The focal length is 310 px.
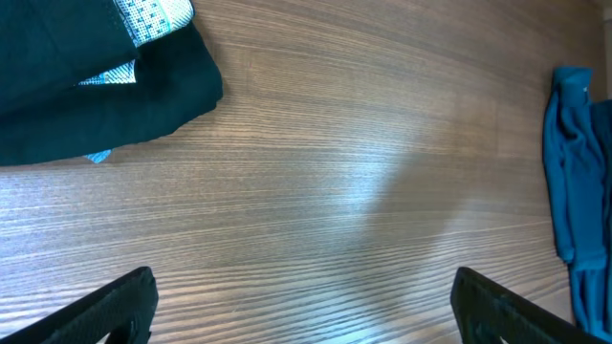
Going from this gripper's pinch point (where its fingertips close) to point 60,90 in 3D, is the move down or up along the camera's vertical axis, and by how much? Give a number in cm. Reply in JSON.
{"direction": "up", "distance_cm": 8.3}

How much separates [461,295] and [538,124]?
25.97 inches

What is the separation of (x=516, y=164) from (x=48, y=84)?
0.65m

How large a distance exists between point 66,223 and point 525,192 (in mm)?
674

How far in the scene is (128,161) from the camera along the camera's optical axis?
26.7cm

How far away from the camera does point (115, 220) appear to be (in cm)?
26.1

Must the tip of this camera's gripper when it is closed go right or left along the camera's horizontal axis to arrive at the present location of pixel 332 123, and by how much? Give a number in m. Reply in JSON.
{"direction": "right", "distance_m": 0.031}

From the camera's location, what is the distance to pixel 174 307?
28.0 cm

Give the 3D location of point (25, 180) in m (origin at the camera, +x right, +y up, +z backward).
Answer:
(-0.215, -0.006, -0.234)

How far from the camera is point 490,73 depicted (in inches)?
20.63

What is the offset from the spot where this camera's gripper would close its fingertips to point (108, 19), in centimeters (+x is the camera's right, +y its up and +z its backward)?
(-11.3, 12.1, -8.0)

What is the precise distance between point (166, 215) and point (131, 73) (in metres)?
0.13

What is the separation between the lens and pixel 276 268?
0.33 metres

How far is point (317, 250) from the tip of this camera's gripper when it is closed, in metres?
0.26

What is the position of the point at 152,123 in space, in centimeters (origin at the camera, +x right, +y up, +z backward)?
(-11.8, 3.7, -23.6)

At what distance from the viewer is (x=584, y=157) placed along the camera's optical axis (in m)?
0.61

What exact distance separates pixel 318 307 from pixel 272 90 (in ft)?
0.81

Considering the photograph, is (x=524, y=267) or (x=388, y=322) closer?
(x=388, y=322)

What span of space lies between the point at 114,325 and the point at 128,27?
0.18 meters

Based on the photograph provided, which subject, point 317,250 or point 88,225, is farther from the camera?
point 317,250

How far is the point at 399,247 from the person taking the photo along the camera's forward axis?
1.351 ft

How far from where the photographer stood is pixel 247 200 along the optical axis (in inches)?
12.45

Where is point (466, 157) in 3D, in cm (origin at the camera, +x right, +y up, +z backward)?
(25.0, 2.4, -48.6)

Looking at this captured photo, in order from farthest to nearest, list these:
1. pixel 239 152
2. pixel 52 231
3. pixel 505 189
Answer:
pixel 505 189 > pixel 239 152 > pixel 52 231

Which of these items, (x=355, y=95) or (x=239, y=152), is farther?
(x=355, y=95)

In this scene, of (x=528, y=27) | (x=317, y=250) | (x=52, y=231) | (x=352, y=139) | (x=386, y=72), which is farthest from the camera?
(x=528, y=27)

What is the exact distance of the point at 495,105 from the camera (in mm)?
530
